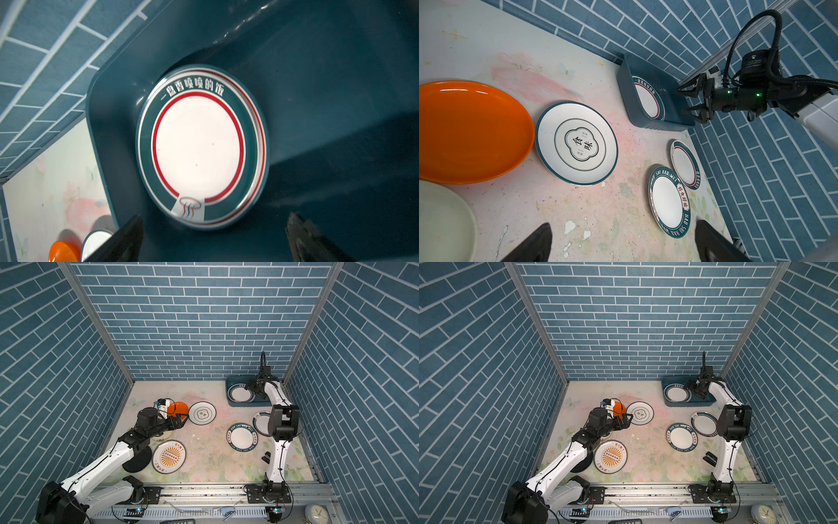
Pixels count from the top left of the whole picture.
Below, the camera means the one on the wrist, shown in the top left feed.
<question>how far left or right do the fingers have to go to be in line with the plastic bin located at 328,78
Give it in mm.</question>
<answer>Probably 124 mm to the right.</answer>
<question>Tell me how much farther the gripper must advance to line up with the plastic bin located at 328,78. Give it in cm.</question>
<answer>Estimated 10.1 cm.</answer>
